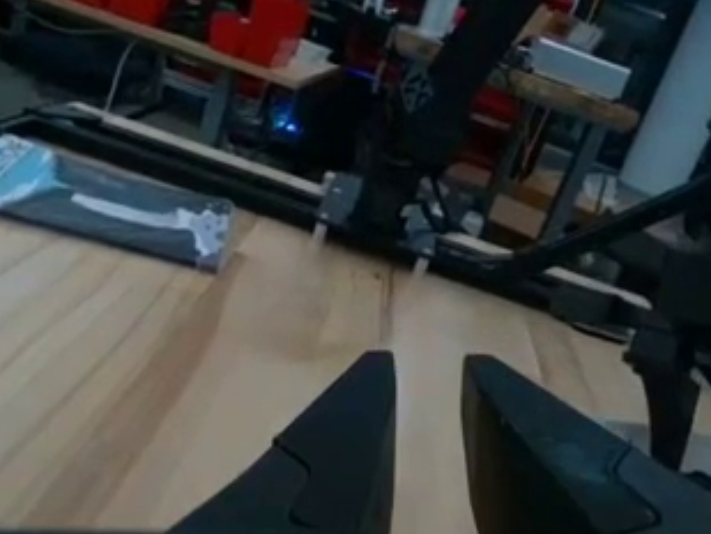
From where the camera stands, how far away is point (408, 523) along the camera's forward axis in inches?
15.52

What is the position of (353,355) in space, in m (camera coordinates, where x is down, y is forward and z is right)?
(0.066, 0.554, -0.001)

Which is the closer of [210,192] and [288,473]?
[288,473]

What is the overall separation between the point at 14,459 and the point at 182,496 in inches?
3.08

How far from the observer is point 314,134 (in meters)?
3.218

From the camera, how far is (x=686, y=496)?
0.216ft

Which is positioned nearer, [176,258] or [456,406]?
[456,406]

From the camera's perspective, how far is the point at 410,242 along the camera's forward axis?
0.784 metres

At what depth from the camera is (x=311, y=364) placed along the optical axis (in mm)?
522

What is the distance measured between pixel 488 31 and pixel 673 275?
1.196 ft

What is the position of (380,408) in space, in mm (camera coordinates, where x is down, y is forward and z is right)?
(16, 86, 3)

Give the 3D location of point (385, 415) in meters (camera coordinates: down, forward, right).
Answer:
(0.017, 0.083, 0.003)

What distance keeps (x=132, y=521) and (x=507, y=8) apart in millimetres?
490

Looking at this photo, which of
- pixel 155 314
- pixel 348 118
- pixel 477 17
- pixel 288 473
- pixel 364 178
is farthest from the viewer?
pixel 348 118

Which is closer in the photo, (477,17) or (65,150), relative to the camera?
(477,17)

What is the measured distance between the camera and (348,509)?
6.3 cm

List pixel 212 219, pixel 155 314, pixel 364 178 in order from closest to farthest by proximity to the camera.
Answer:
pixel 155 314 < pixel 212 219 < pixel 364 178

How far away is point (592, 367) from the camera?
2.263 ft

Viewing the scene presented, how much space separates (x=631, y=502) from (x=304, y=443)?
0.104 feet

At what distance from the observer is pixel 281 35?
249.6 cm

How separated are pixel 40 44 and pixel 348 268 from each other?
3211mm

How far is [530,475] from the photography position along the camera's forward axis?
7.7cm

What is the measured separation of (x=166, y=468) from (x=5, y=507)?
0.078 m
